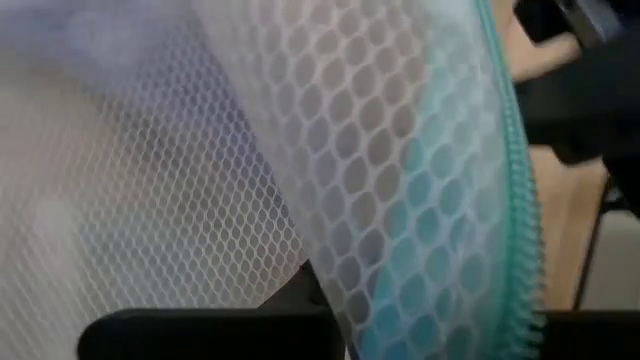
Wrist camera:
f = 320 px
From the viewpoint of this photo, point (176,169) is 15.0 centimeters away.
Relative to the camera, point (561,186) is deeper than point (102,310) by 18.2 centimeters.
Of point (605,66) and point (252,178), the one with the larger depth is point (252,178).
The actual distance between point (176,169) and point (605,66) is close to 15.9 centimeters.
In camera coordinates, point (96,186) has a depth of 14.0 centimeters.
